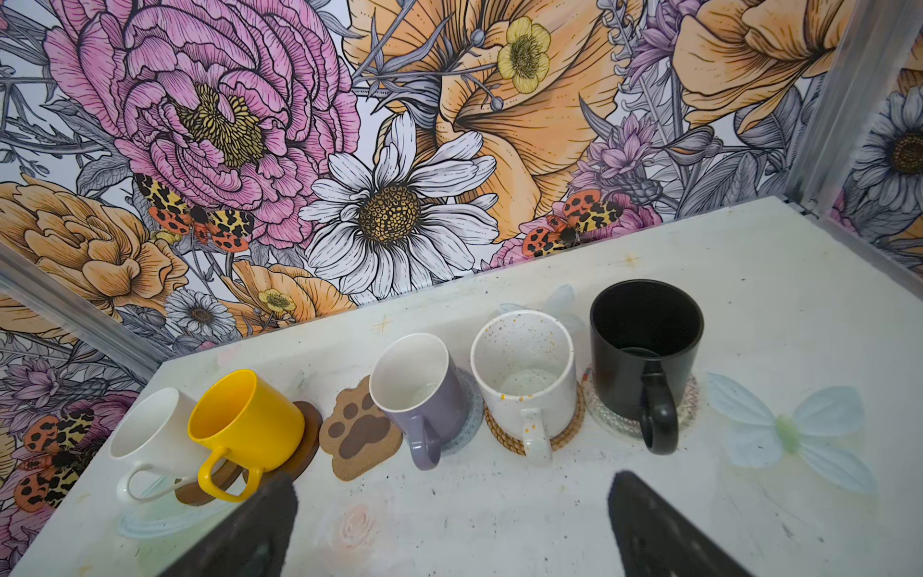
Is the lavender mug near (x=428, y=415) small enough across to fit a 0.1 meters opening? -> Yes
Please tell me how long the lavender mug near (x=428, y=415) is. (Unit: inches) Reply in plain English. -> From one end to the other, the lavender mug near (x=428, y=415) is roughly 4.5 inches.
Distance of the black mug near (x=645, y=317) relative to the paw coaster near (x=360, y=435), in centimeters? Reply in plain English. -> A straight line from the paw coaster near (x=360, y=435) to the black mug near (x=645, y=317) would be 33.9 centimeters long.
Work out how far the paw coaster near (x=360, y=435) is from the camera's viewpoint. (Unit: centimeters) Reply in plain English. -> Measured from the camera, the paw coaster near (x=360, y=435) is 39.9 centimeters away.
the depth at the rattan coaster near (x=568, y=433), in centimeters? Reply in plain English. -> In this image, the depth of the rattan coaster near (x=568, y=433) is roughly 32.2 centimeters.
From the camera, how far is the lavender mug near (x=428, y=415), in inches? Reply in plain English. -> From the viewpoint of this photo, the lavender mug near (x=428, y=415) is 12.0 inches away.
